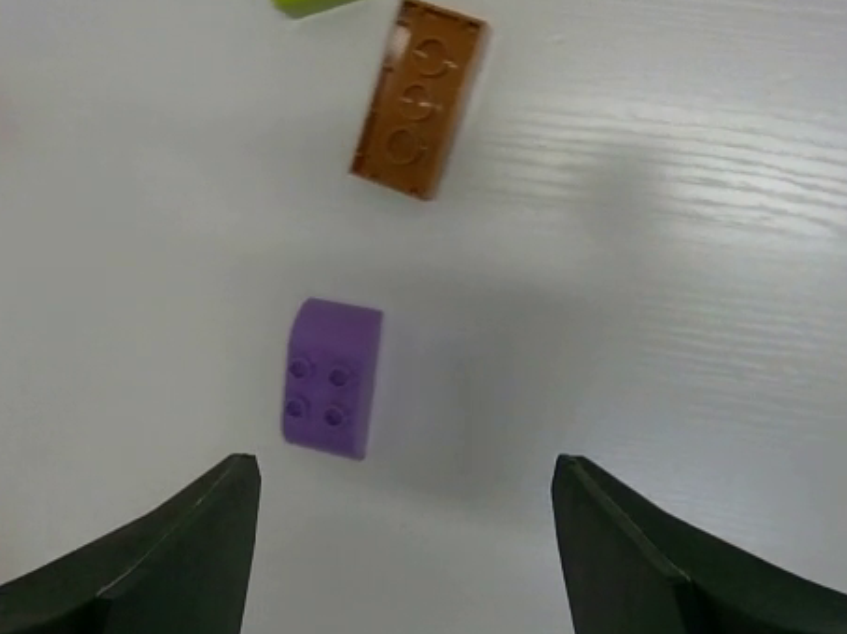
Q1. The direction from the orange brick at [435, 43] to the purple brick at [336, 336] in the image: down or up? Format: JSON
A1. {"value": "down"}

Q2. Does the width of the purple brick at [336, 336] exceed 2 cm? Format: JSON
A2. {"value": true}

